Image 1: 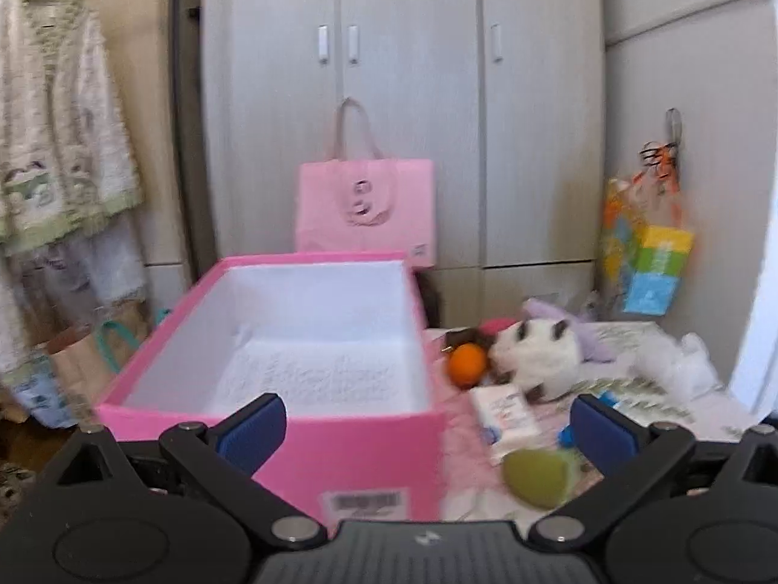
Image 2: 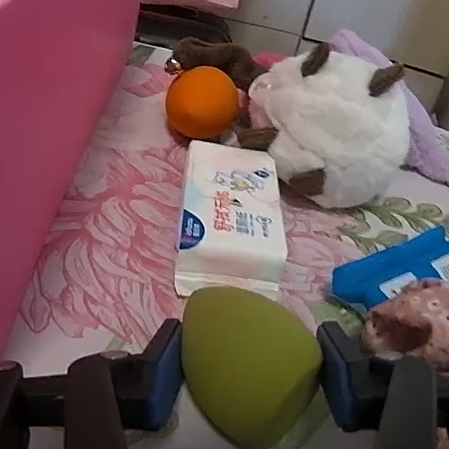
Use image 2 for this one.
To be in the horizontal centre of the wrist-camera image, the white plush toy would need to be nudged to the left.
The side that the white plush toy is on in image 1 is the right.
